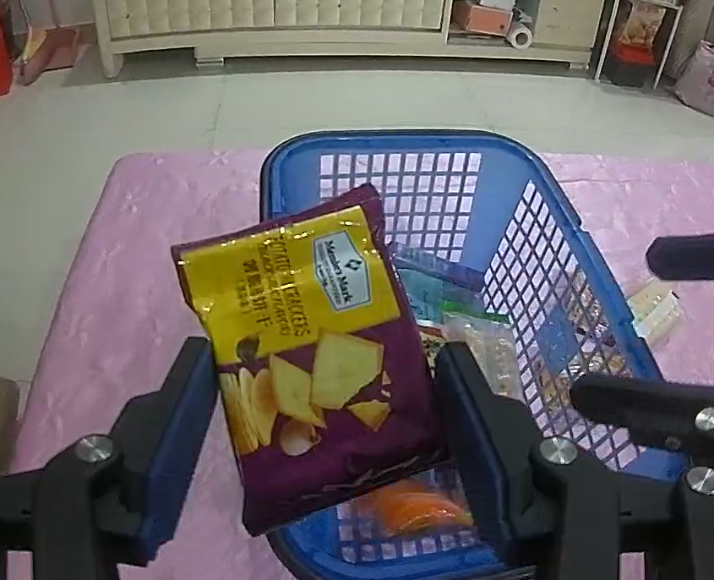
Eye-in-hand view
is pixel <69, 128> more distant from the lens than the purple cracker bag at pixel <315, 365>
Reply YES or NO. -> YES
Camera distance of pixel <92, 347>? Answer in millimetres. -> Around 342 millimetres
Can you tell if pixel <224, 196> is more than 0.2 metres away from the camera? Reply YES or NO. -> YES
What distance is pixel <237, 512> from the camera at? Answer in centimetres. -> Around 28.1 centimetres
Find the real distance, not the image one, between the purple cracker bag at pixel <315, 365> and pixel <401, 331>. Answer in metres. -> Around 0.022 metres
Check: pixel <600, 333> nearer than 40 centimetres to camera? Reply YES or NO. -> YES
